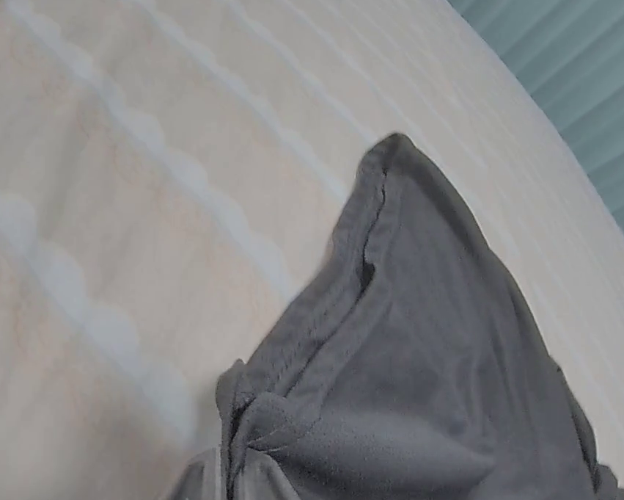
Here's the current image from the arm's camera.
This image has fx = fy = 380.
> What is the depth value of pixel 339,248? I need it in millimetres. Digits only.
200
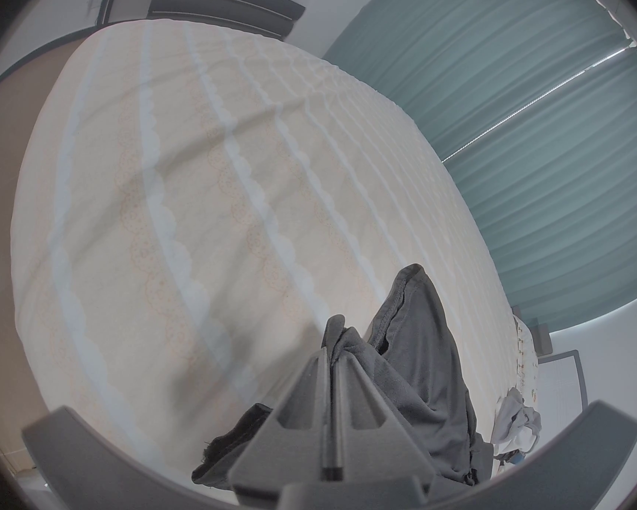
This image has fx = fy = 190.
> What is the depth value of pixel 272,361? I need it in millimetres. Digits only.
118
